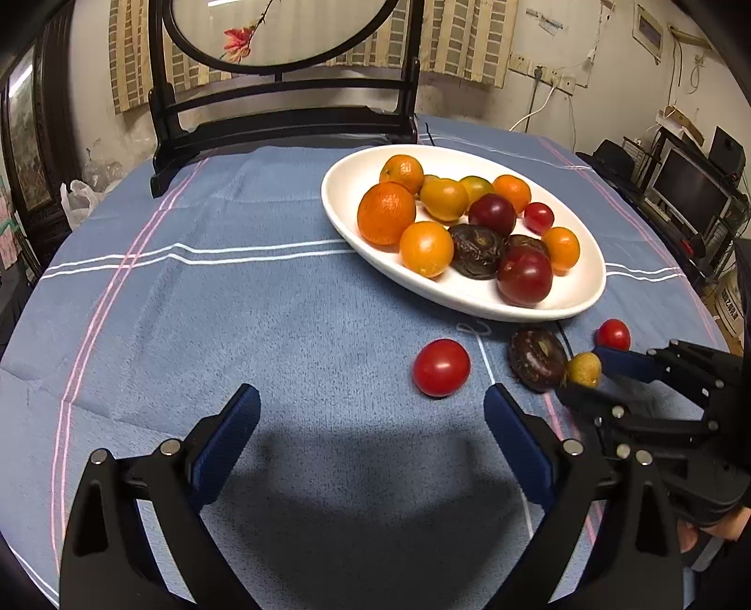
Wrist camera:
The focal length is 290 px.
The red tomato at (x=441, y=368) is roughly 0.031m across.
The z-distance from the camera to the red tomato at (x=441, y=368) is 0.134m.
In this photo, of the small yellow-green fruit at (x=585, y=369) and the dark wooden stand at (x=281, y=122), the one closer to the camera is the small yellow-green fruit.
